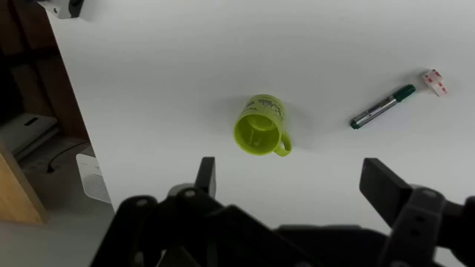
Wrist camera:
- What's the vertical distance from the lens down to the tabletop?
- The camera is at 51.5 cm.
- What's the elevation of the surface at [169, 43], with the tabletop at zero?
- It's 0.0 cm up.
